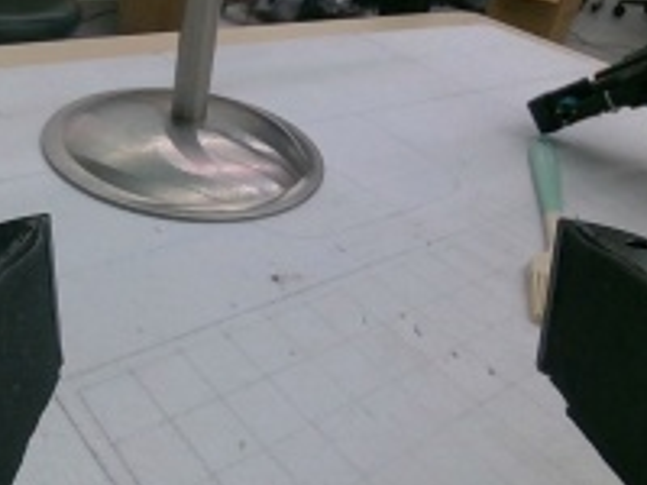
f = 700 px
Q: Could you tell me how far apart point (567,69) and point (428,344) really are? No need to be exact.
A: 450 mm.
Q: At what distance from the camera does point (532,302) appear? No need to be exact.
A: 314 mm.
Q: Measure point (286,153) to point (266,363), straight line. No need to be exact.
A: 159 mm.
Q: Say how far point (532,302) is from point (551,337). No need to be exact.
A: 215 mm.
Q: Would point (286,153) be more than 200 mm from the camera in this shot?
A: Yes.
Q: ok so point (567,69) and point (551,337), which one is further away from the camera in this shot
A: Point (567,69).
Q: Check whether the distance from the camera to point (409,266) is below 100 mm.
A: No.
